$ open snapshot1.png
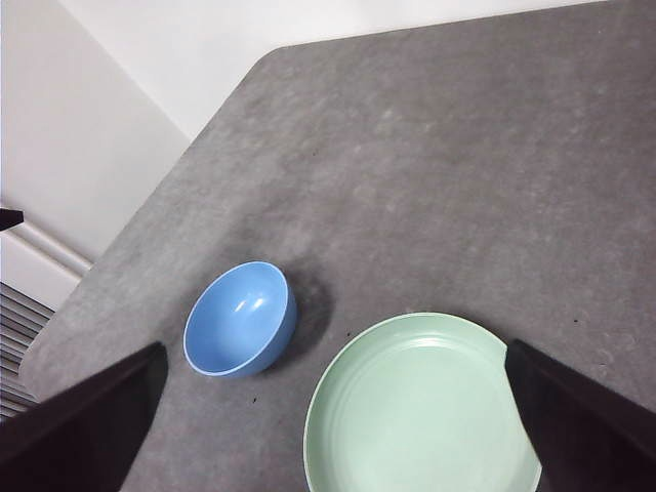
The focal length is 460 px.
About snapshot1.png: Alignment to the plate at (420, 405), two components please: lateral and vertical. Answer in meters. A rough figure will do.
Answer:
Right 0.07 metres / down 0.20 metres.
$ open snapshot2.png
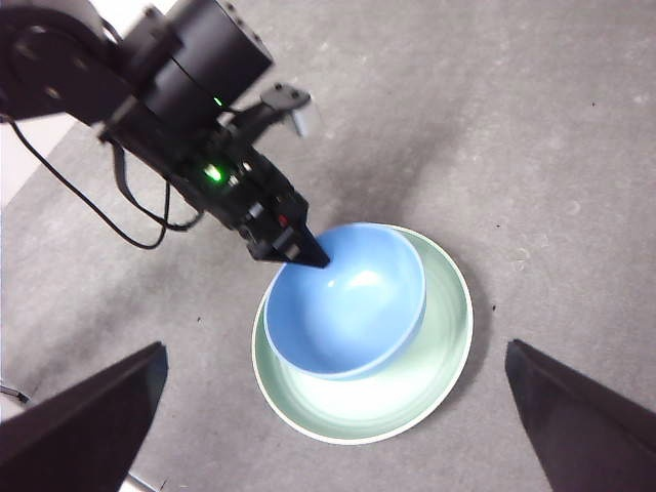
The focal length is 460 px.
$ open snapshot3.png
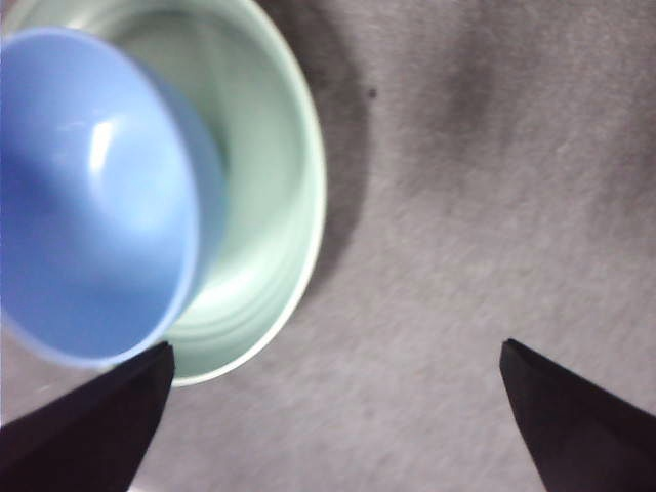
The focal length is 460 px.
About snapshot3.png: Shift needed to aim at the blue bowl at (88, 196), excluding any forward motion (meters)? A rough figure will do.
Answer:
Left 0.13 metres / up 0.01 metres.
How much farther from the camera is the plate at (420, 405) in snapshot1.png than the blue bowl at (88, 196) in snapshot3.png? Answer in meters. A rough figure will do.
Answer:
0.16 metres.
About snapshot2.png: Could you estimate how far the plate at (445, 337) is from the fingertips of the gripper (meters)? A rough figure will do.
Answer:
~0.29 metres.
